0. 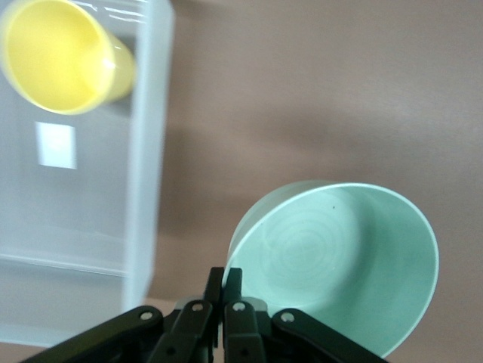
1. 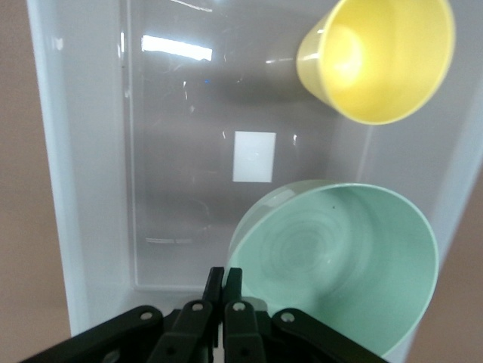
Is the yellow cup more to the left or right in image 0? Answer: Left.
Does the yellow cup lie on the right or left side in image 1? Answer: Right.
